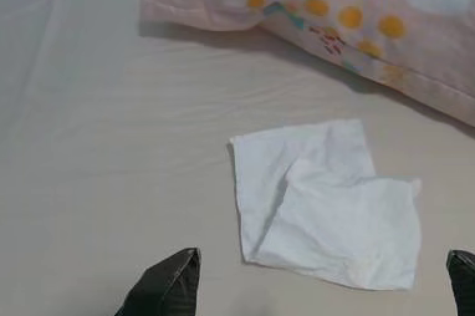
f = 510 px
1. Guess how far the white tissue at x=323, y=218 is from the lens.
32.0 cm
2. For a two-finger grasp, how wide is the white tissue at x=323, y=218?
11.4 cm
